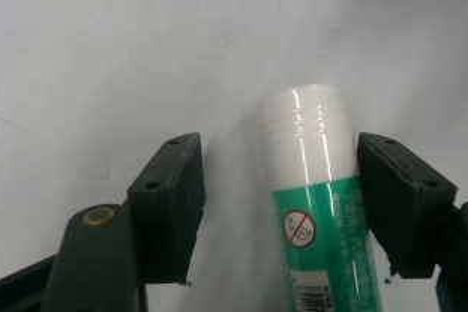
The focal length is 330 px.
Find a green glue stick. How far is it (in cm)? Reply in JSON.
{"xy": [309, 146], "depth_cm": 8.4}
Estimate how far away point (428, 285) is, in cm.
11.0
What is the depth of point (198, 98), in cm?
10.7
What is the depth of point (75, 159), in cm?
10.3
